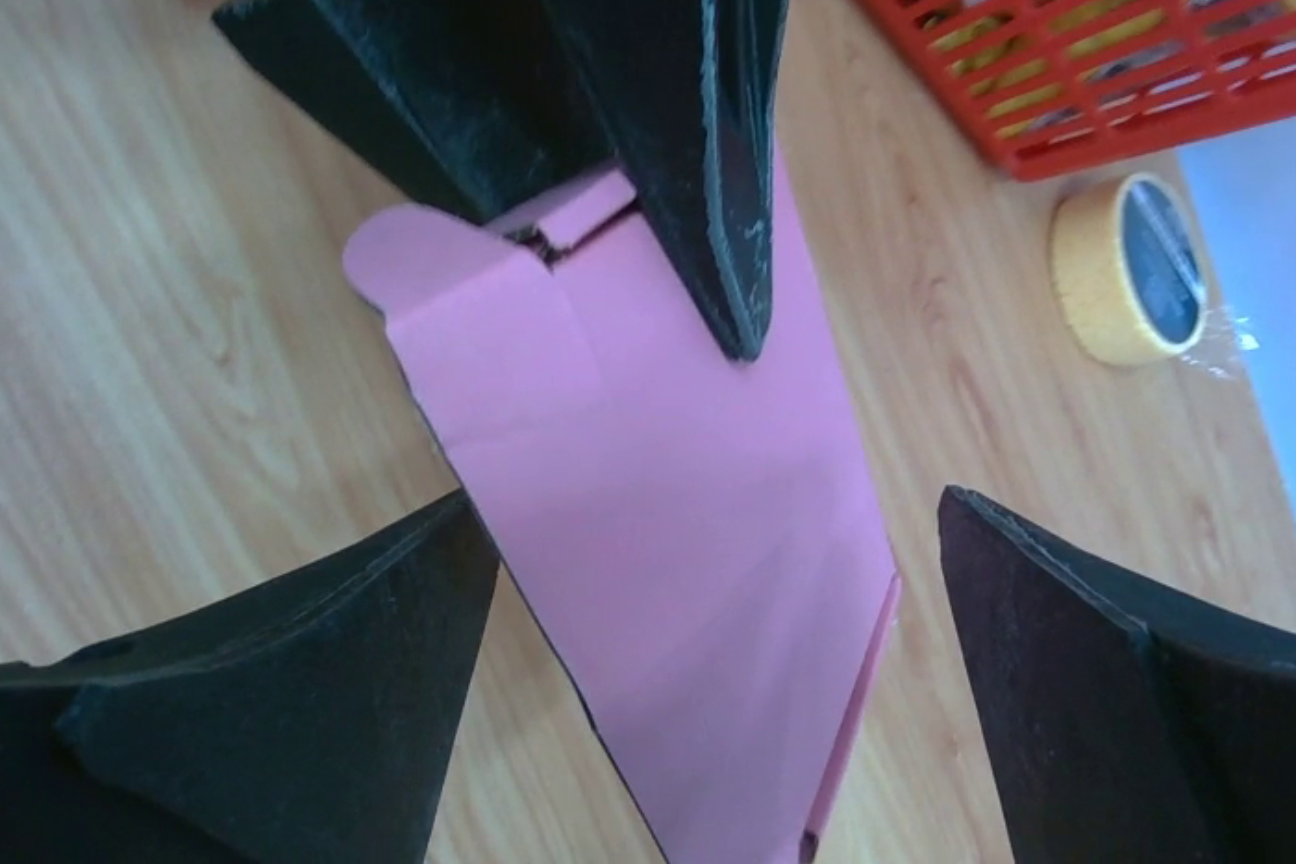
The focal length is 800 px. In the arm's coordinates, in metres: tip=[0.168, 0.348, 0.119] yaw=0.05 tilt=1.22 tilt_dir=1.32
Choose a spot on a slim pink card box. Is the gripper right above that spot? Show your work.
Slim pink card box: pixel (658, 461)
Where the gripper would land: (691, 511)
Offset right in the picture ≈ -0.023 m
Offset up in the picture ≈ 0.004 m
Picture right, in the arm's axes = (cos(yaw), sin(yaw)) = (cos(0.05), sin(0.05)) = (0.999, 0.050)
Picture up, in the arm's axes = (-sin(yaw), cos(yaw)) = (-0.050, 0.999)
Move = offset right * picture right + offset up * picture up = -0.023 * (0.999, 0.050) + 0.004 * (-0.050, 0.999) = (-0.023, 0.003) m
New position = tip + move = (0.168, 0.348) + (-0.023, 0.003) = (0.145, 0.351) m
Length of the move = sqrt((-0.023)^2 + 0.003^2) = 0.023 m
Lined up (within 0.02 m)? 0.023 >= 0.02, so no
